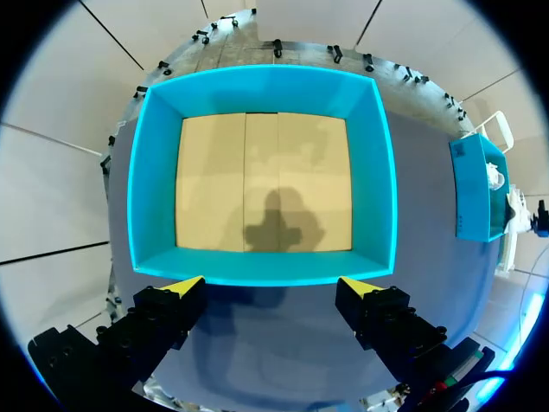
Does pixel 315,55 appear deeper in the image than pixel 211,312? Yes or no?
yes
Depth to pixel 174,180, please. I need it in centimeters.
33.2 cm
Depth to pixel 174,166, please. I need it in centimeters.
33.0 cm
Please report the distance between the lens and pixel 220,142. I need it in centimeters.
34.0 cm
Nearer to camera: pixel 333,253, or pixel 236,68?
pixel 236,68
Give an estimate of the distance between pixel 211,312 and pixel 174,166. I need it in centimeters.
32.3 cm
